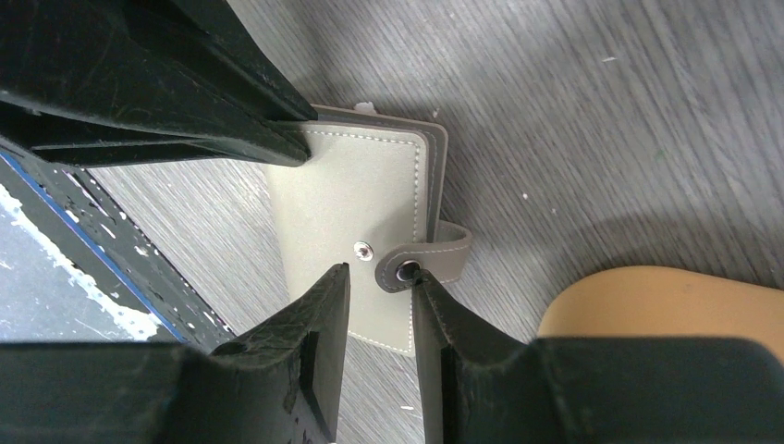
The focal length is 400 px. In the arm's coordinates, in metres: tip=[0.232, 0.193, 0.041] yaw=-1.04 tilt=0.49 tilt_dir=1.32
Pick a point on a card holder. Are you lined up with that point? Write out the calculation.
Card holder: at (358, 199)
Where the gripper would land: (379, 275)
Offset right in the picture ~ -0.013 m
Offset up in the picture ~ 0.024 m
Picture right, in the arm's axes = (cos(yaw), sin(yaw)) = (cos(-1.04), sin(-1.04)) = (0.506, -0.862)
Picture up, in the arm's axes = (-sin(yaw), cos(yaw)) = (0.862, 0.506)
Move = offset right * picture right + offset up * picture up = -0.013 * (0.506, -0.862) + 0.024 * (0.862, 0.506) = (0.014, 0.023) m
New position = tip + move = (0.232, 0.193) + (0.014, 0.023) = (0.246, 0.216) m
Distance to move = sqrt(0.014**2 + 0.023**2) = 0.027 m
Lined up (within 0.02 m)? 0.027 >= 0.02, so no
